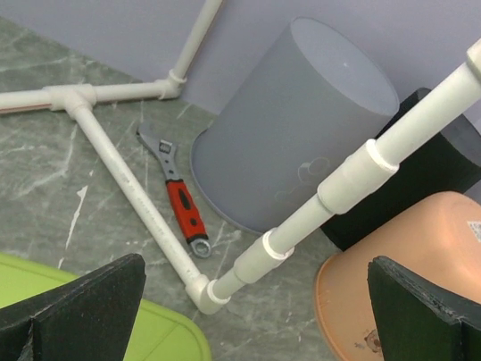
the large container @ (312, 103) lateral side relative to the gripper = right
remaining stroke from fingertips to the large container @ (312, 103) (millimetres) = 335
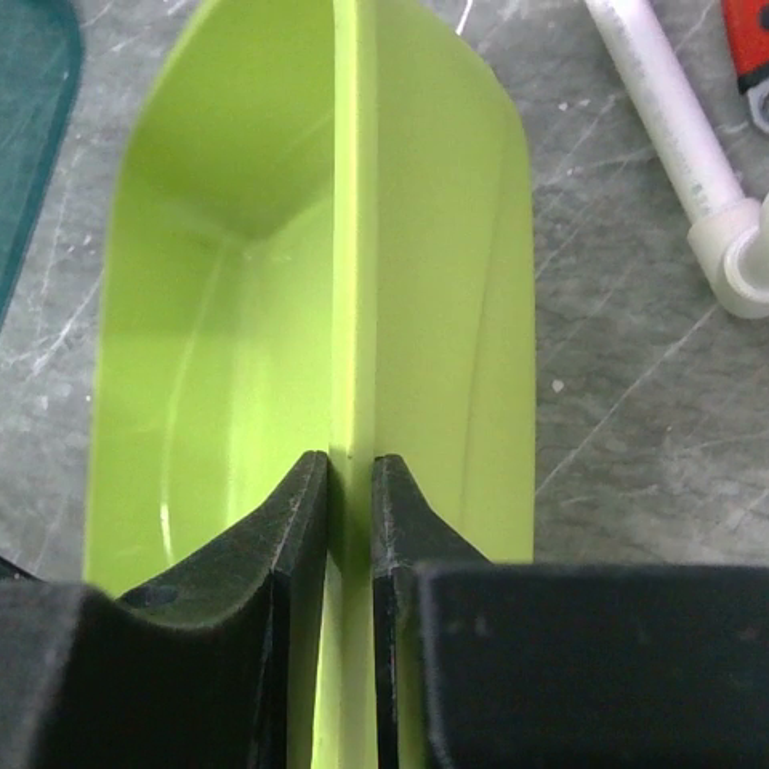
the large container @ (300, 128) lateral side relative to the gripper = left
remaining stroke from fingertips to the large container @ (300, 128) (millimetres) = 173
